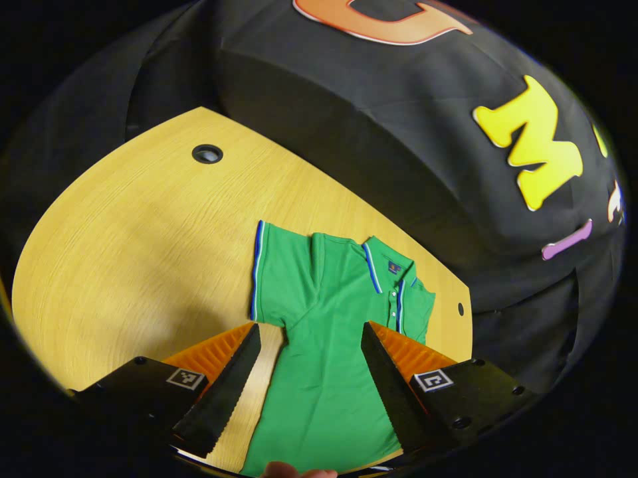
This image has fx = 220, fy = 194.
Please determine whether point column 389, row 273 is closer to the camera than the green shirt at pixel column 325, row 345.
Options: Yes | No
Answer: No
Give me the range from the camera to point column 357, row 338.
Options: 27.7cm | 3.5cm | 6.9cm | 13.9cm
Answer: 27.7cm
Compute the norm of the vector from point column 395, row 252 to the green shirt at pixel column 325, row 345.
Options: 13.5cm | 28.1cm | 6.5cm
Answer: 28.1cm
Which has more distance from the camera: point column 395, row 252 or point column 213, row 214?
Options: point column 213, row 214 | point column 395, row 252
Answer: point column 395, row 252
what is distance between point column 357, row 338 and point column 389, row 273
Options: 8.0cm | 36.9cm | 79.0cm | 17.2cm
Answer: 17.2cm
